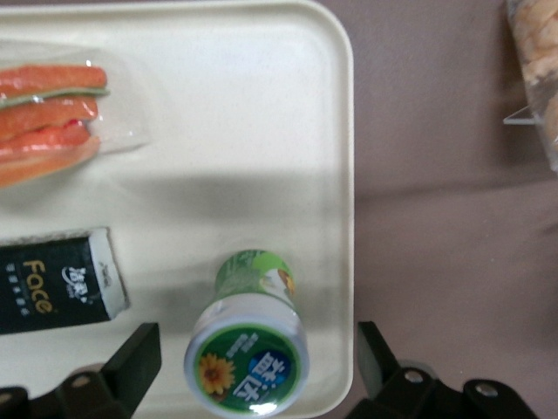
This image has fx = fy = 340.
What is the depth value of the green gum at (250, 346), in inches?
Approx. 5.5 in

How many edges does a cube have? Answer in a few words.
Twelve edges

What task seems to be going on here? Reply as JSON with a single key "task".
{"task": "picking up or placing a small plastic bottle on a tray"}

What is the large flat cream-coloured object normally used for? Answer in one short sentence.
It is normally used for holding or carrying items.

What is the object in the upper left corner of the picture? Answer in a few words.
Orange-red sticks in clear plastic packaging

